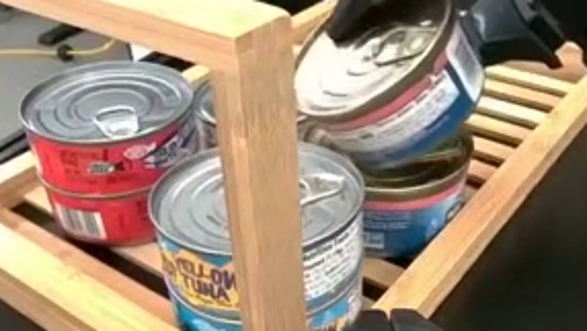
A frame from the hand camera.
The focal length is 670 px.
[INFO] Distance (the tilted tin at (390, 64), the surface at (315, 253)): 10 centimeters
[INFO] Distance (the surface at (577, 192), the surface at (249, 198)): 27 centimeters
[INFO] Distance (the surface at (471, 81), the surface at (411, 23)): 4 centimeters
[INFO] Distance (the surface at (306, 262), the surface at (300, 42)): 35 centimeters
[INFO] the surface at (306, 262) depth from viewpoint: 24 centimeters
